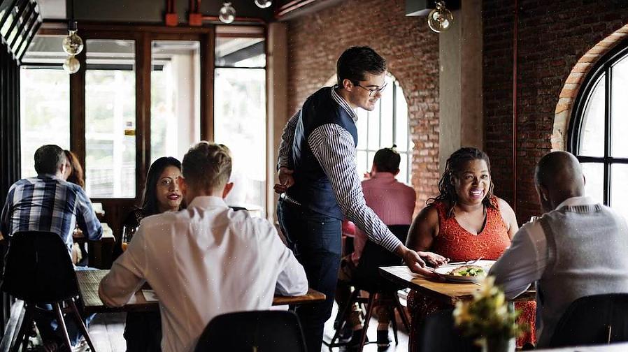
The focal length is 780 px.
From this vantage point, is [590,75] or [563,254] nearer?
[563,254]

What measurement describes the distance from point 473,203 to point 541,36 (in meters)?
2.09

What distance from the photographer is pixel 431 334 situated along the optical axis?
7.79ft

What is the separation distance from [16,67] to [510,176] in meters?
5.59

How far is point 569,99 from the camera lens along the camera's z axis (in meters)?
5.54

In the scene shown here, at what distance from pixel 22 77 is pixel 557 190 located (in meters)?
8.55

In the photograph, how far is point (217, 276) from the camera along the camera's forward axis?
2564mm

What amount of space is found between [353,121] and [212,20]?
22.5 ft

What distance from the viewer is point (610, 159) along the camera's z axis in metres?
5.27

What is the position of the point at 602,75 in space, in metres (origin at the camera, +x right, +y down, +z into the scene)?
(1.98, -0.70, 5.34)

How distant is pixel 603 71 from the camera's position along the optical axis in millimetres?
5316

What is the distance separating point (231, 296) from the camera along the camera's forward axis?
8.45 ft

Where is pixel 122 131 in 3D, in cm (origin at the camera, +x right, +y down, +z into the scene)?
(-251, -58, 1019)

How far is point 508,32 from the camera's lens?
6.02m

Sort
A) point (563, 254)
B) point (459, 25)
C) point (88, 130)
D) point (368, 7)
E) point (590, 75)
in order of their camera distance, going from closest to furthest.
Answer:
point (563, 254) → point (590, 75) → point (459, 25) → point (368, 7) → point (88, 130)

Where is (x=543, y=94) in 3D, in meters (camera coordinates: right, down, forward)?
(1.67, -0.60, 5.68)

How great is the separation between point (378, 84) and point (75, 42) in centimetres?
474

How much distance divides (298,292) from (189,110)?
26.1 ft

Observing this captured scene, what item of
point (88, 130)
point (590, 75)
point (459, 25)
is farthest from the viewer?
point (88, 130)

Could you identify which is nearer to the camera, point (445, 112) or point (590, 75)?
point (590, 75)

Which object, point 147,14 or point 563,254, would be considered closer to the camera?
point 563,254

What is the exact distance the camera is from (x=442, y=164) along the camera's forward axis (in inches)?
270

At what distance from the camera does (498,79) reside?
242 inches
